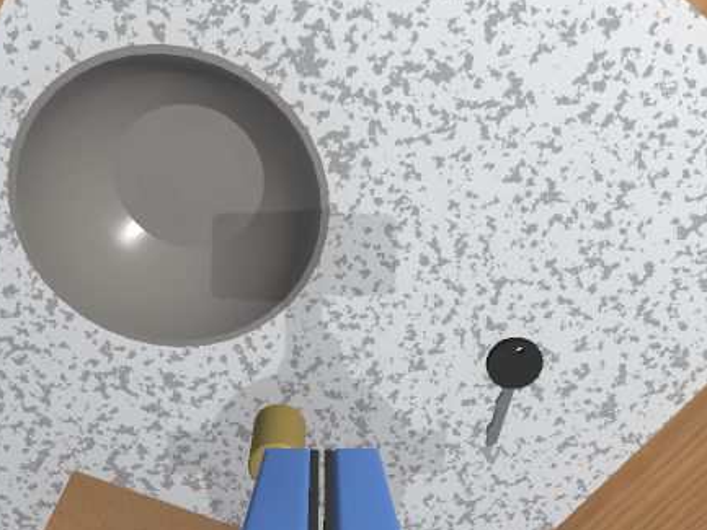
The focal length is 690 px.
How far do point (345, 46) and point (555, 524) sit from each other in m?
0.264

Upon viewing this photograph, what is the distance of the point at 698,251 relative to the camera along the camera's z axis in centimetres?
30.3

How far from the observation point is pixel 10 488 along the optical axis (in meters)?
0.338

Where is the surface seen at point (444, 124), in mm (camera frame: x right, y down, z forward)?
(37, -56, 275)

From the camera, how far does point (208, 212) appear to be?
0.281 m

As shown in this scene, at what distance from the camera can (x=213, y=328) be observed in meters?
0.266

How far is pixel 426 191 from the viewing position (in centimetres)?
28.6

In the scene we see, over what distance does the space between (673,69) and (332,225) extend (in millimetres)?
149

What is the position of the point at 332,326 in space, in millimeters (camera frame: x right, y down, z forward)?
(-10, 28, 310)

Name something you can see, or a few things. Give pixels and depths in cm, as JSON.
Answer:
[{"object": "cylinder", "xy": [275, 432], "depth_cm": 30.3}, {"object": "key", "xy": [510, 375], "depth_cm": 32.0}, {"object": "bowl", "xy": [168, 194], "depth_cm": 27.8}]

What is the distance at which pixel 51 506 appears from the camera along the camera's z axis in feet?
1.127

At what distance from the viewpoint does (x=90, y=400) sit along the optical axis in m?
0.320

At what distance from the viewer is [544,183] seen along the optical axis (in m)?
0.287
